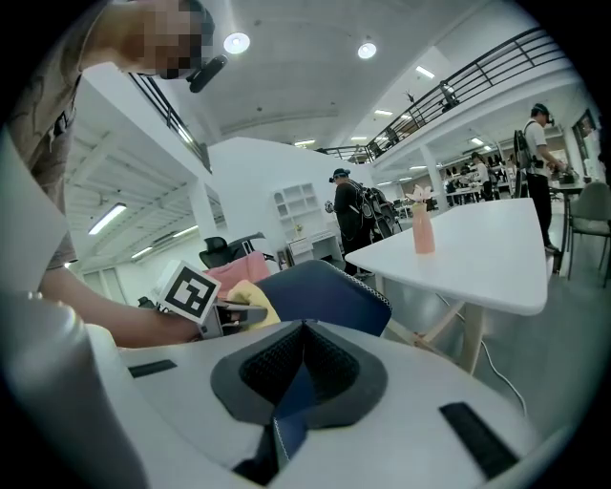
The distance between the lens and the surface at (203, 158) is 279.0 cm.
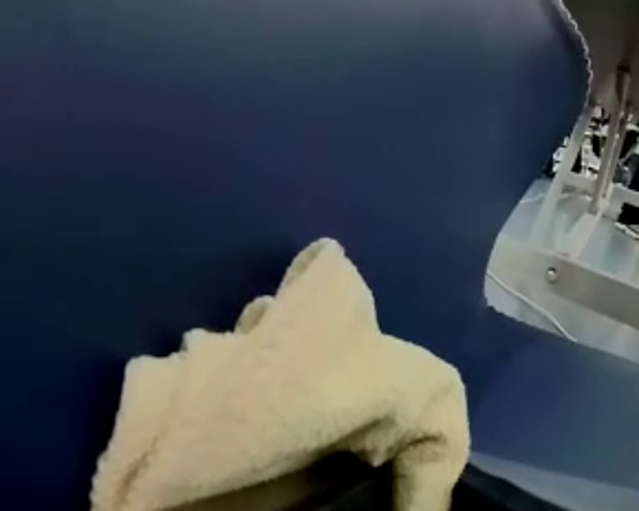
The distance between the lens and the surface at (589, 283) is 30.9 cm.
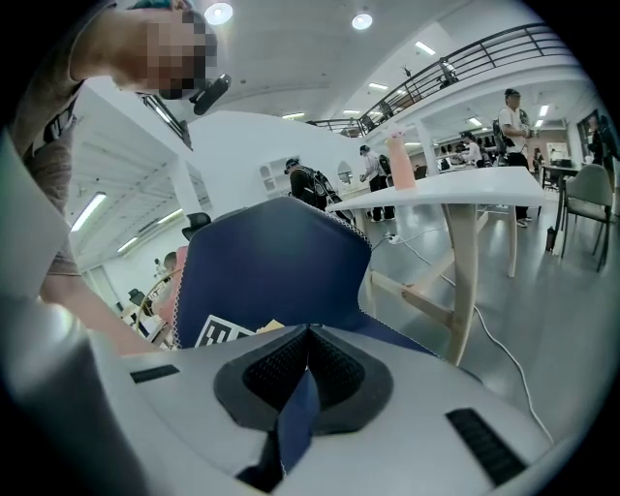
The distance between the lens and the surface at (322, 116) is 568.5 cm.
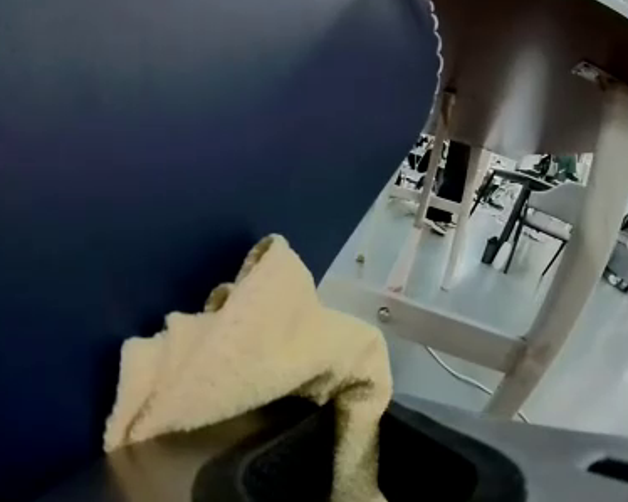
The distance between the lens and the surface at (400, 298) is 26.5 cm.
